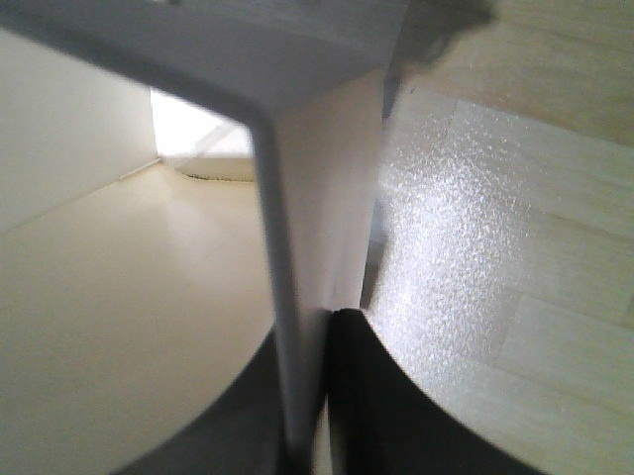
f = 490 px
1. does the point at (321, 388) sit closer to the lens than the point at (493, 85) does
Yes.
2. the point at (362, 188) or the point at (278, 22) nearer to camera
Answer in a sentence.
The closer one is the point at (362, 188).
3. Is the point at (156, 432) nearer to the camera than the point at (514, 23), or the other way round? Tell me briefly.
The point at (156, 432).
